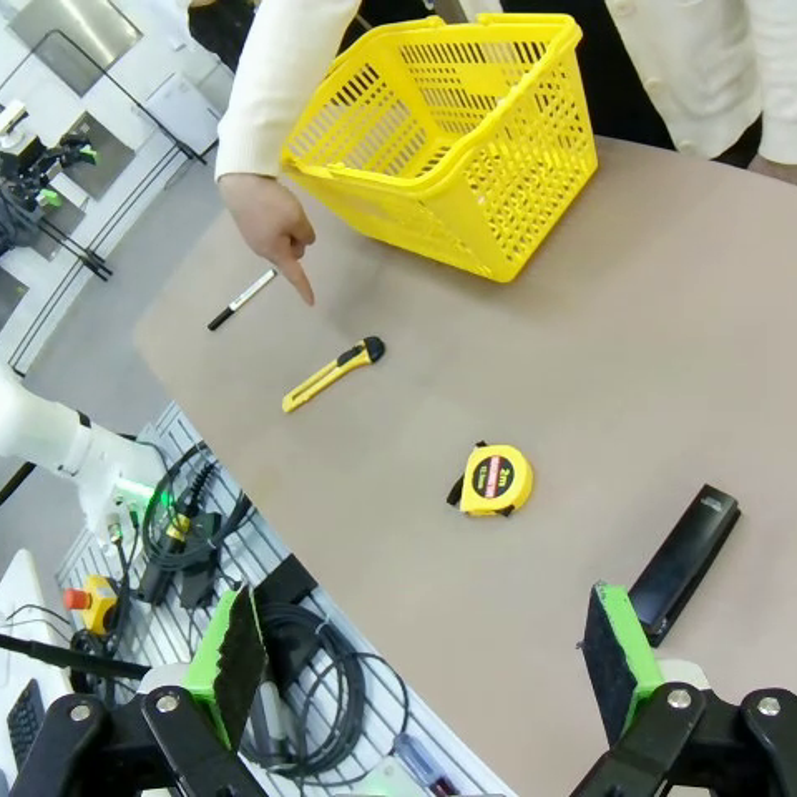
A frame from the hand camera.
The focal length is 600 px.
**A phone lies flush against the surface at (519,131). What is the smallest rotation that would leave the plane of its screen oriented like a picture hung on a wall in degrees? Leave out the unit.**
11

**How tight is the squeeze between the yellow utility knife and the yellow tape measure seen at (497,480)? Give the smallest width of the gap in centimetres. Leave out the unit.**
19.4

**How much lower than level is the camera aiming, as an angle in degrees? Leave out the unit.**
46

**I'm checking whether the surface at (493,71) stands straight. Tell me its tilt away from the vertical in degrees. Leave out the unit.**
8

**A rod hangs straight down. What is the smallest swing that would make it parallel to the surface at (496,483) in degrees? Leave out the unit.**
88

